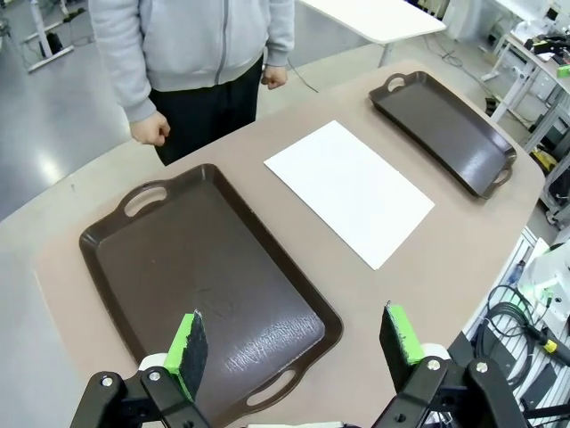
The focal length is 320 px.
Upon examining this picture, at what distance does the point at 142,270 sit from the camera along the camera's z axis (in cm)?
49.0

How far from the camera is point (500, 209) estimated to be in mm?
642

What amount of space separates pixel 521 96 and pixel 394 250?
118.58 inches

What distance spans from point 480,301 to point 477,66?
3.459 meters

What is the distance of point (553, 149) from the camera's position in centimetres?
192.1

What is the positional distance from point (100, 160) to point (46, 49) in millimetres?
1748

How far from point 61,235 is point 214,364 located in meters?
0.372

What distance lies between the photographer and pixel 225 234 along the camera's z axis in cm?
53.9

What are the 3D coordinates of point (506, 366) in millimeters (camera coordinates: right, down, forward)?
(544, 362, 586)

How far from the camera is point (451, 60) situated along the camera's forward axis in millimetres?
2786

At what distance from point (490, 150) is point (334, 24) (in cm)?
263.8

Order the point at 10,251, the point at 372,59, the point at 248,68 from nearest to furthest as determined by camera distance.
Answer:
the point at 248,68 → the point at 10,251 → the point at 372,59

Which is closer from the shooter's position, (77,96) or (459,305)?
(459,305)

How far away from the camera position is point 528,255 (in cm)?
76.3

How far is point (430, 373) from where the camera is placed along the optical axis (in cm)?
8.3

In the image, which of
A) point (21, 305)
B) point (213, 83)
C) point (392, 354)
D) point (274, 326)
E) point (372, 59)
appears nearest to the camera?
point (392, 354)

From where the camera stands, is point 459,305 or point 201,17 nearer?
point 459,305

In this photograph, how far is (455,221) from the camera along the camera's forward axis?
611 millimetres

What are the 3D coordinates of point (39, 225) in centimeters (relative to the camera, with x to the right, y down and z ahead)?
(-135.5, 4.0, 142.7)

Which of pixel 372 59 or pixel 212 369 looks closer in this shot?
pixel 212 369

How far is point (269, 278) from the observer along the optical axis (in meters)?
0.508

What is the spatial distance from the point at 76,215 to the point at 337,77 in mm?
2061

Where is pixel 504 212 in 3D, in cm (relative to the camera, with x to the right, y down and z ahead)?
(52.9, -1.3, 64.0)
